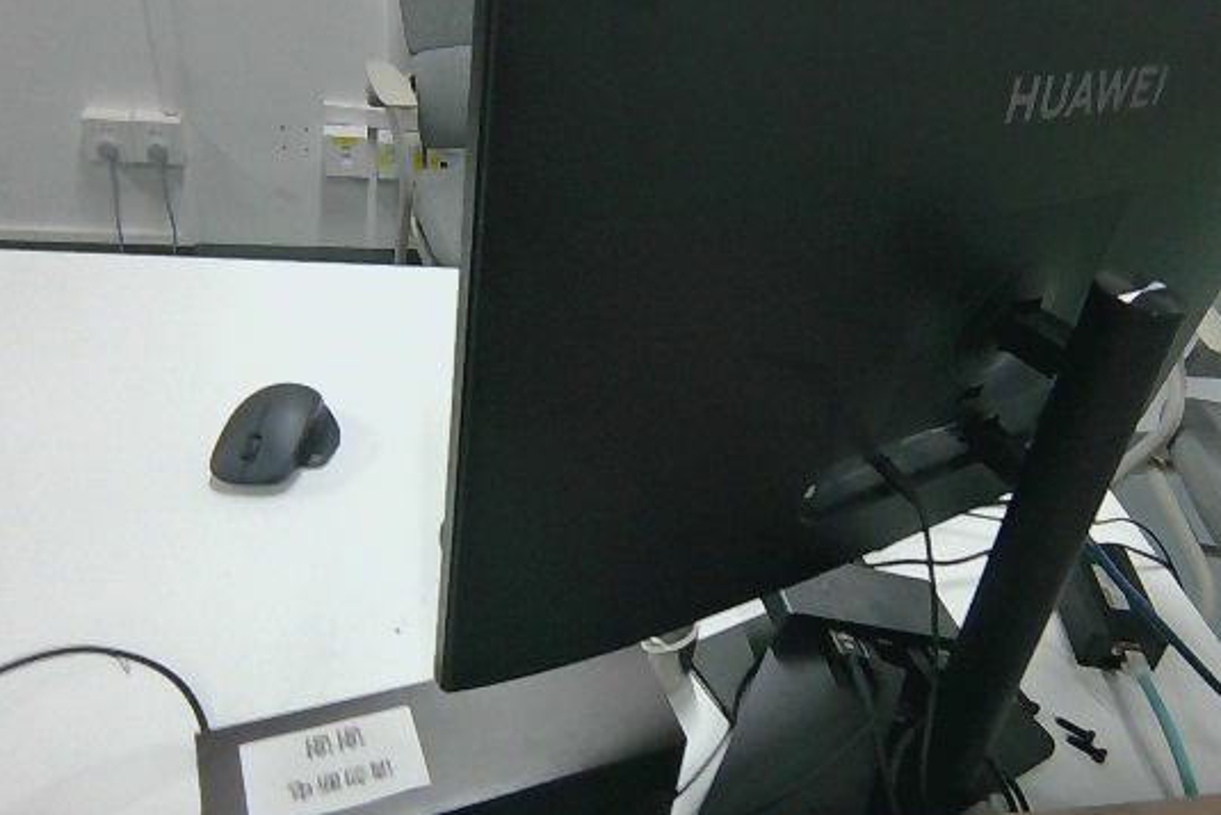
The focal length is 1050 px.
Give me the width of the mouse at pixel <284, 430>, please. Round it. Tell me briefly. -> A grasp on the mouse at pixel <284, 430> requires a jaw opening of about 0.09 meters.
